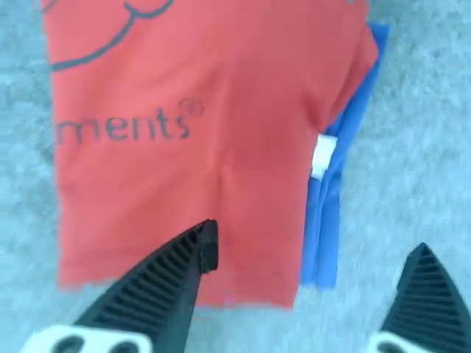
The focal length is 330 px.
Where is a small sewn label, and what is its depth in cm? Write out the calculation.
Position in the image: (326, 145)
Endpoints: (316, 178), (328, 135)
Apparent size = sqrt((328 - 316)^2 + (178 - 135)^2) = 45 px
Actual size: about 2.3 cm
Distance = focal length * actual size / apparent size = 330 * 2.3 / 45 = 16.9 cm
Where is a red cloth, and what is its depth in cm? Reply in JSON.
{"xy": [193, 104], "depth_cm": 16.5}
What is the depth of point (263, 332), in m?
0.24
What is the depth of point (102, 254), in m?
0.17
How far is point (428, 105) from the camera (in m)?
0.20
